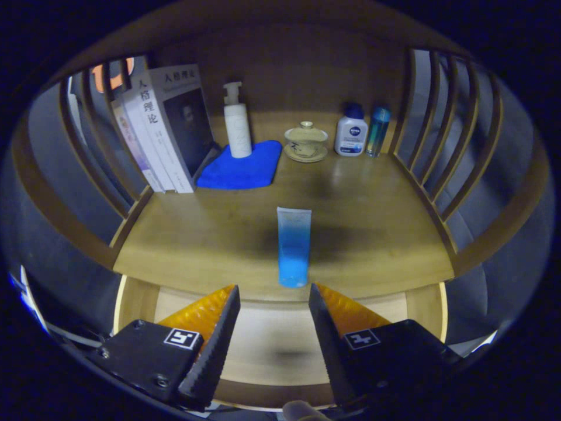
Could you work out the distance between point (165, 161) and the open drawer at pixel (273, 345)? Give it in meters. 0.392 m
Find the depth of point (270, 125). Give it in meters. 0.356 m
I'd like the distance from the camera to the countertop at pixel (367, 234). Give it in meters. 0.238 m
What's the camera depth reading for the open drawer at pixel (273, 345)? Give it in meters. 0.228 m
